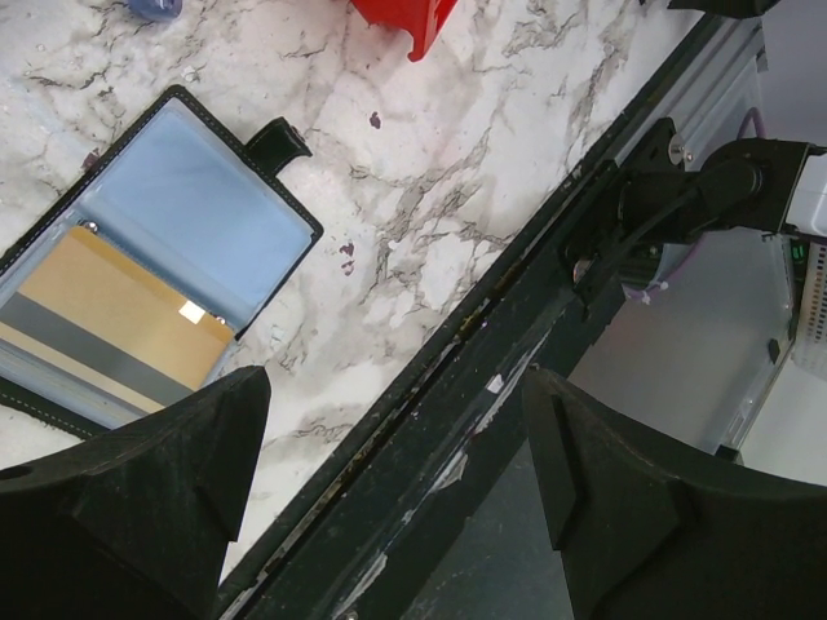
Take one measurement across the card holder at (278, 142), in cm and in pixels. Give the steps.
True size ≈ 17.2 cm
Edge pixels: (17, 408), (293, 130)
Size in pixels = √((293 - 17)² + (408 - 130)²) = 392 px
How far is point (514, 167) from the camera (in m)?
0.385
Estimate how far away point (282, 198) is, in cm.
27.4
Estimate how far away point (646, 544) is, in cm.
7.4
